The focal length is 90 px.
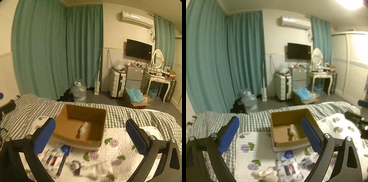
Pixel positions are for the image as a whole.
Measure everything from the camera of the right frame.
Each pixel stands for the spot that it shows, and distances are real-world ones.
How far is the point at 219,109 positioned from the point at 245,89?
42.54 inches

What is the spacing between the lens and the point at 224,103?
1341 mm

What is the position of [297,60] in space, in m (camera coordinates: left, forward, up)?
(-0.543, 2.162, 0.796)

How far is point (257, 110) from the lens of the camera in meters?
1.772

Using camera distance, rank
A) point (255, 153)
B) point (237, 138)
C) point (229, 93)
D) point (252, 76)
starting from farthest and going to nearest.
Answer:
point (252, 76) → point (229, 93) → point (237, 138) → point (255, 153)

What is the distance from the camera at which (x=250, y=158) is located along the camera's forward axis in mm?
293

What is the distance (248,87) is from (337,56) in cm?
289.8

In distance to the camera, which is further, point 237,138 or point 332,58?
point 332,58

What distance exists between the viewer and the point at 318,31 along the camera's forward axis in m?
1.904

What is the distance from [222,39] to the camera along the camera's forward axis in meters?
1.291

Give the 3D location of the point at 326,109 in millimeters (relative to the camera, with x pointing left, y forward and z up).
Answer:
(-414, 627, -148)

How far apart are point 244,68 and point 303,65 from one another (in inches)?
60.90

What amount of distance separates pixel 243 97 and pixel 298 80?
1.262 m

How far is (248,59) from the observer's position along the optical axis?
192.8 cm

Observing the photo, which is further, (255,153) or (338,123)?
(338,123)

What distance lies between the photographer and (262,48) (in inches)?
75.52

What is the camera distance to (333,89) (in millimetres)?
2284
